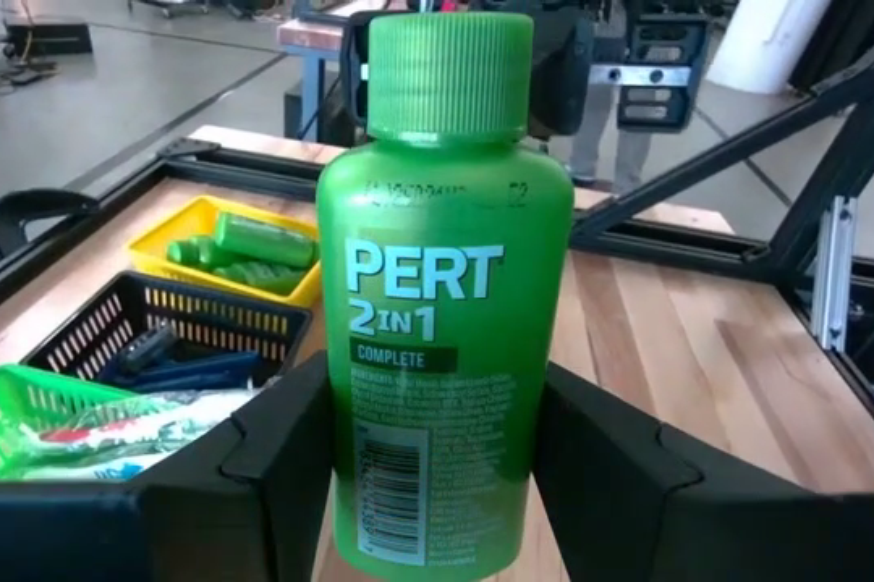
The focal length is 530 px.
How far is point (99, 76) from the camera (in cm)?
383.3
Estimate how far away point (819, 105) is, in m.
0.473
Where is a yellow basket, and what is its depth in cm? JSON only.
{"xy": [191, 220], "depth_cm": 47.9}
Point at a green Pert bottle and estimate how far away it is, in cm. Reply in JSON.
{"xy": [444, 202], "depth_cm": 7.2}
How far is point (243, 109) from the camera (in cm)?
351.5
